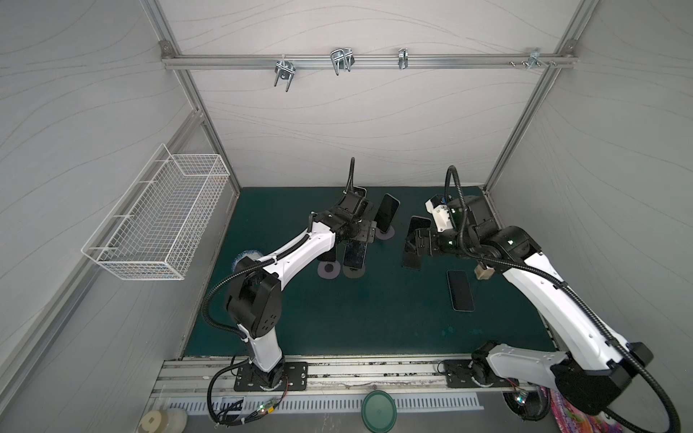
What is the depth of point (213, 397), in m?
0.681
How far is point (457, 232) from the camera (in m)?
0.549
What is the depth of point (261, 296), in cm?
46.1
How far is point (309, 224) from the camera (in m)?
0.591
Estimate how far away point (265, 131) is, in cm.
103.9
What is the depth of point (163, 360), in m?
0.774
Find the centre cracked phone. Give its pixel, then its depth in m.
(356, 257), 0.916 m
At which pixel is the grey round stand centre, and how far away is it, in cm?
(352, 272), 97.0 cm
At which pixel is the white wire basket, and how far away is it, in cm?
(151, 232), 68.9 cm
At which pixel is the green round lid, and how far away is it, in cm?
(379, 409), 61.8 cm
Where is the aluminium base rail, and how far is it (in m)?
(412, 376), 0.764 m
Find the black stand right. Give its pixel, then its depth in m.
(412, 260), 1.016 m
